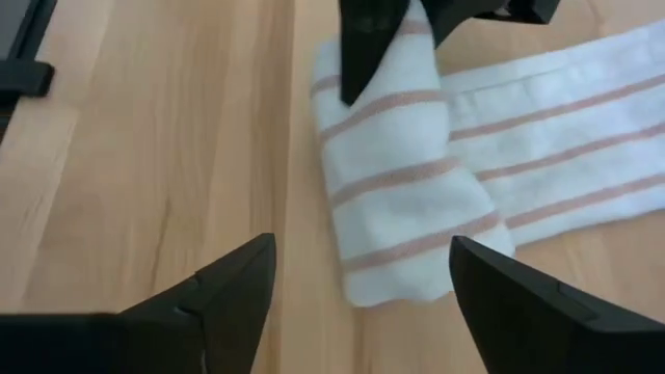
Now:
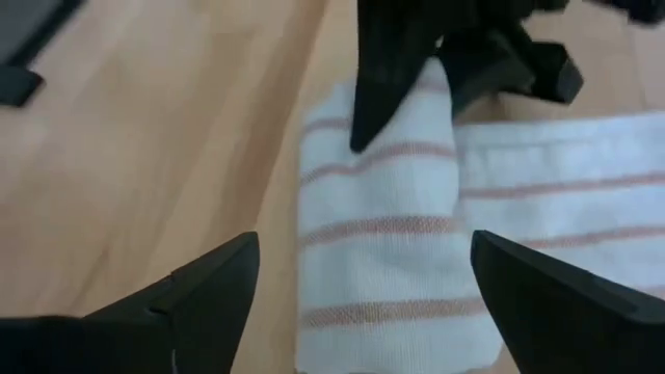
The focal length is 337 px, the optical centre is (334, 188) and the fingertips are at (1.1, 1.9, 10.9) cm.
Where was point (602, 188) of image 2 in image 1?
[575, 110]
